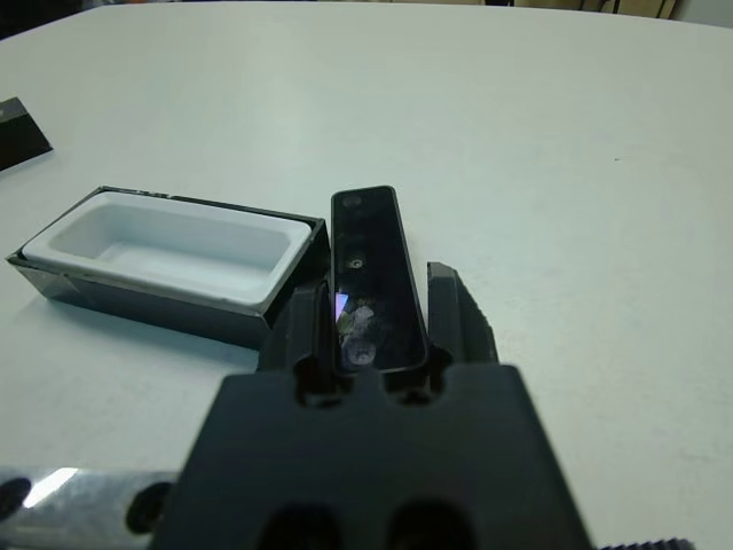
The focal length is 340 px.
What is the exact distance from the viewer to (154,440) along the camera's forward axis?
9.1cm

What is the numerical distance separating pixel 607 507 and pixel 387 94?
245mm

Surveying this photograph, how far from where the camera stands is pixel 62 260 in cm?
10.6

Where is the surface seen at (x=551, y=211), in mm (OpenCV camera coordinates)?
(75, -36, 146)

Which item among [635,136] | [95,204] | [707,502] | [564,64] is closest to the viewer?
[707,502]

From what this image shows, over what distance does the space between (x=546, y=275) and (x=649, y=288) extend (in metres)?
0.04

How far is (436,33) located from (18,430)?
1.272ft

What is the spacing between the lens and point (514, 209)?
14.9cm

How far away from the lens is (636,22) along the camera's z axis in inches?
12.72

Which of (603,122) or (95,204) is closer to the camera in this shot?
(95,204)

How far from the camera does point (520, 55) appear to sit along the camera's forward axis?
269 millimetres

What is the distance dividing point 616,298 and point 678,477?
56 mm

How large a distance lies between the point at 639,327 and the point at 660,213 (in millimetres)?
67

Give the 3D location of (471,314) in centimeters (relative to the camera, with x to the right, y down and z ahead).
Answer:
(2.4, 0.5, 8.8)

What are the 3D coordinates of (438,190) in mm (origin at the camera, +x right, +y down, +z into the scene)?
(28, -48, 159)

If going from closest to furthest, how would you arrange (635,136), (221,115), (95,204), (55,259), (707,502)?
(707,502)
(55,259)
(95,204)
(635,136)
(221,115)

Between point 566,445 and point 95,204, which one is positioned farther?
point 95,204

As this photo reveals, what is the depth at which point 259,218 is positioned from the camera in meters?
0.12

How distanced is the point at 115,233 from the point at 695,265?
0.22 metres

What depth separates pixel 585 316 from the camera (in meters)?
0.11

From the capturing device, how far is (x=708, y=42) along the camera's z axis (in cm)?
28.7

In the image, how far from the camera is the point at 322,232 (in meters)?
0.11

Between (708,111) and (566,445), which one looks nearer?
(566,445)
